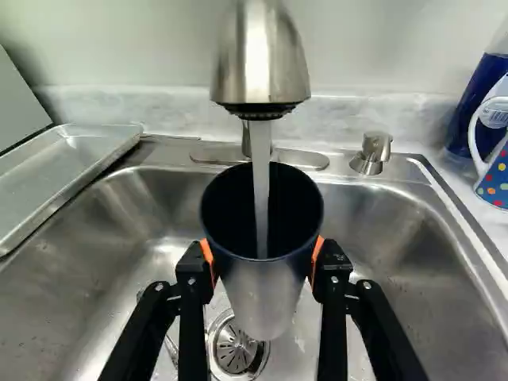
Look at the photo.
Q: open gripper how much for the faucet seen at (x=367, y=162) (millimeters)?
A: 45 mm.
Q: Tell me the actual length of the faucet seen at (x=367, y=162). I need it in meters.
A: 0.068 m.
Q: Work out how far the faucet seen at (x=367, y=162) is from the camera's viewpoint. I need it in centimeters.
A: 31.9 cm.
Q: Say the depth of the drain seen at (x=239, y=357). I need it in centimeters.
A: 32.1 cm.
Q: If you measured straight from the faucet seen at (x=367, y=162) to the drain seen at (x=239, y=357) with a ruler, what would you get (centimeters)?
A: 39.8 cm.
